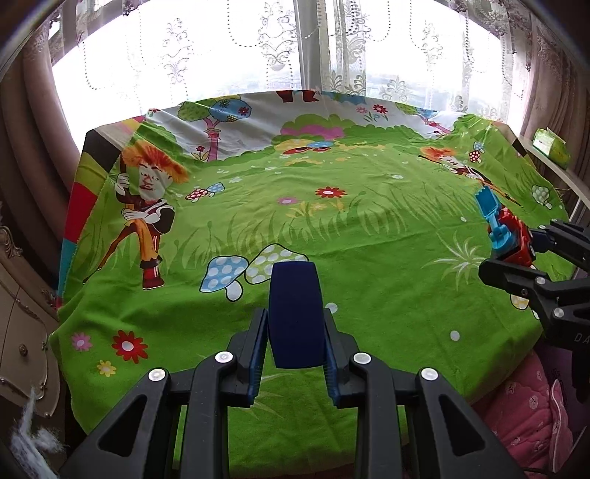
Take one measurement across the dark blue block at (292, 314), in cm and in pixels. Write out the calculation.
Actual span ≈ 2.3 cm
Opposite edges: (268, 317), (323, 312)
Span in pixels = √((323 - 268)² + (317 - 312)²) = 55 px
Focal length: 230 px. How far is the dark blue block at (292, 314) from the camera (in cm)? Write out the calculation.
Depth = focal length × actual span / span in pixels = 230 × 2.3 / 55 = 9.6 cm
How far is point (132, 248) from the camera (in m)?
0.212
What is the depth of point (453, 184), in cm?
30.5
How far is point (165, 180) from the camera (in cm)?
31.1
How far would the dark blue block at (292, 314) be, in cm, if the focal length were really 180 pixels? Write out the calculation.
Depth = focal length × actual span / span in pixels = 180 × 2.3 / 55 = 7.5 cm
